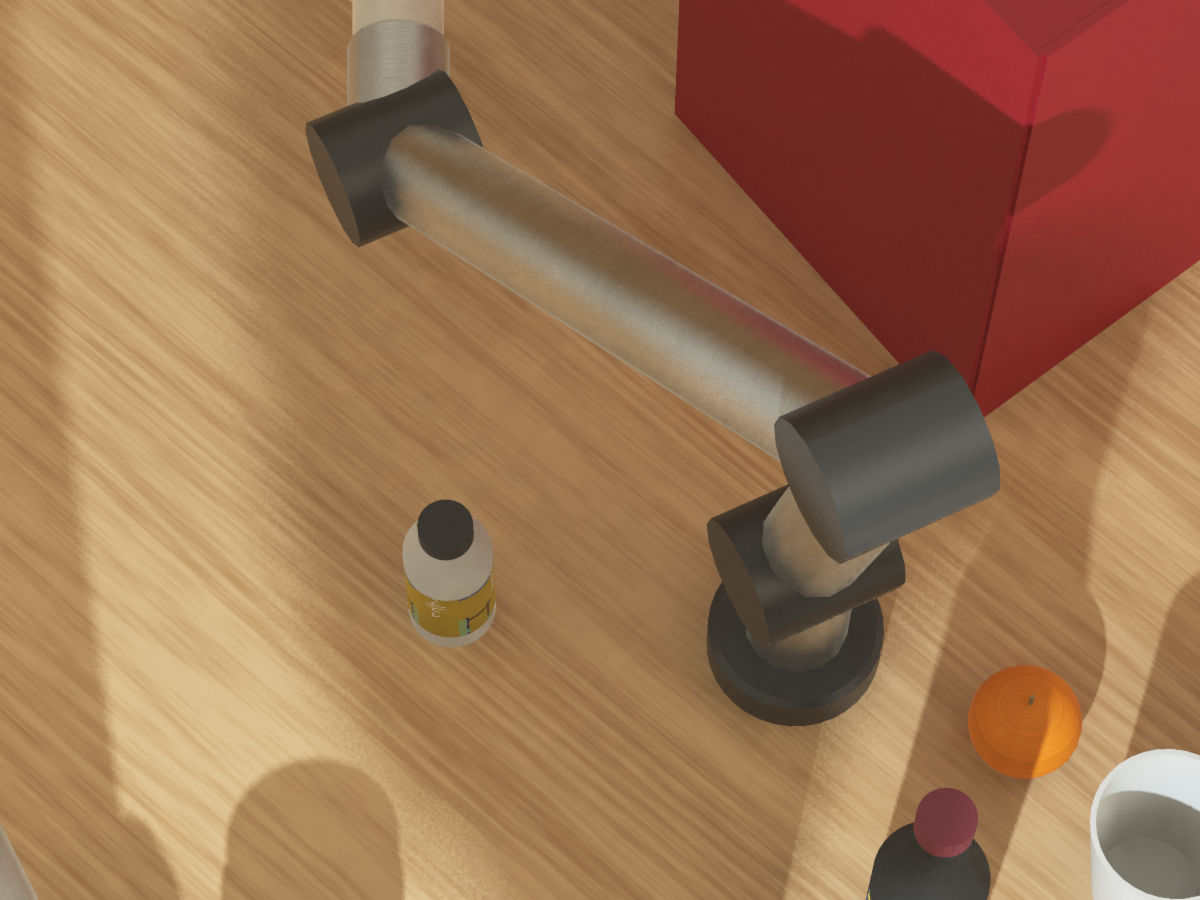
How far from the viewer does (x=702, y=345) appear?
1.846 metres

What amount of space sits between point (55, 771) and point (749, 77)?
54.4 centimetres

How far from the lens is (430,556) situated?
2046mm

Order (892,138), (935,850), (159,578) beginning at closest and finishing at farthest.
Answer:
1. (935,850)
2. (892,138)
3. (159,578)

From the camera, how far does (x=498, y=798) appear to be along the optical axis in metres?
2.096

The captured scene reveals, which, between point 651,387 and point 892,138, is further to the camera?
point 651,387

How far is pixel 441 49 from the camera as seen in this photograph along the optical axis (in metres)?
2.124

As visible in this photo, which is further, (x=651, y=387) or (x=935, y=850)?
(x=651, y=387)

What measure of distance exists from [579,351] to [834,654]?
0.249 meters

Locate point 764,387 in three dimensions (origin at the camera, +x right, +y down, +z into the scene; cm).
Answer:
(7.8, -3.0, 180.5)

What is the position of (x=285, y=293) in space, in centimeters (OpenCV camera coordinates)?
(-18.3, -9.1, 222.3)

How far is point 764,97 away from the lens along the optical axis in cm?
213.3

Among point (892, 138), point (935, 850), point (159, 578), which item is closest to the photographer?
point (935, 850)

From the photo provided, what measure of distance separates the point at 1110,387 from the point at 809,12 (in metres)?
0.330

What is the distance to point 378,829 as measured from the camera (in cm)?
208.8

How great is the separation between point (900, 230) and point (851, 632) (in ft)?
0.729

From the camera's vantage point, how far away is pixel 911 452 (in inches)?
68.44

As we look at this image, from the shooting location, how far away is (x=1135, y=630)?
2.138 meters

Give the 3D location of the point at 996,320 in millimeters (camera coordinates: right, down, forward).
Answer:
(214, -70, 2066)

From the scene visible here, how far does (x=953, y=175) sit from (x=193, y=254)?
0.495 m

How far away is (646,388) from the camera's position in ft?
7.213

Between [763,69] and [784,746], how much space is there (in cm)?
37.4

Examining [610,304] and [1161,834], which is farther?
[1161,834]
